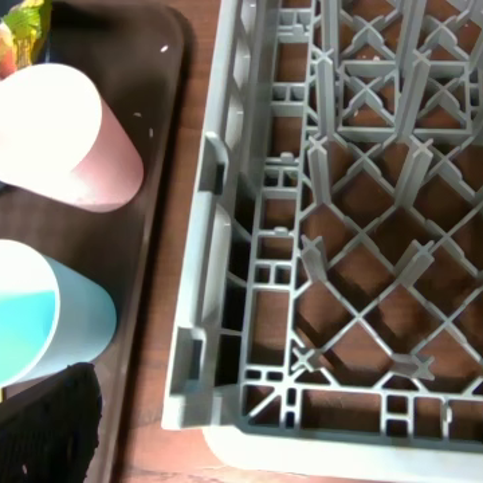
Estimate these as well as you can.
How far apart sideways are the gripper tips and the black tray @ (120, 40), and in what direction? [centimetres] Answer: Maybe 15.7 cm left.
How far left/right must the TCP travel to sit in line with the white-pink cup @ (58, 149)? [centimetres] Answer: Just about 15.3 cm left.
depth of the white-pink cup @ (58, 149)
[centimetres] Answer: 26.6 cm from the camera.
